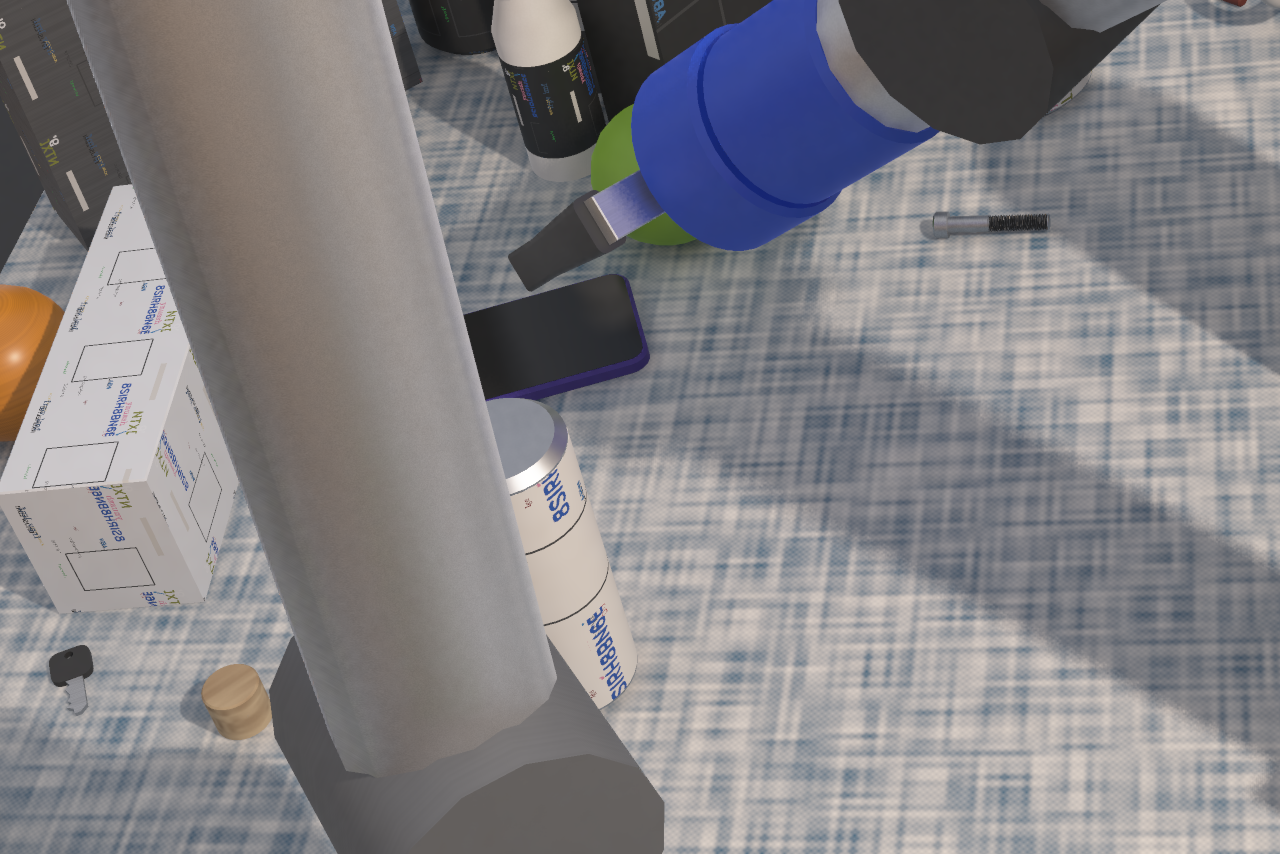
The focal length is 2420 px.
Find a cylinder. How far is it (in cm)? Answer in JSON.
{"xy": [237, 701], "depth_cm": 98.3}
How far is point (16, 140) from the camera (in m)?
2.916
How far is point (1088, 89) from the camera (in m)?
1.195
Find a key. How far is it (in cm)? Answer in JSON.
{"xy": [73, 675], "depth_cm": 103.9}
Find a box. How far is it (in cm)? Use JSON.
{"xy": [120, 440], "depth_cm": 103.0}
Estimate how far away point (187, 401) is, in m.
1.060
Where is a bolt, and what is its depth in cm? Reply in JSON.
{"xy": [987, 223], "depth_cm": 112.3}
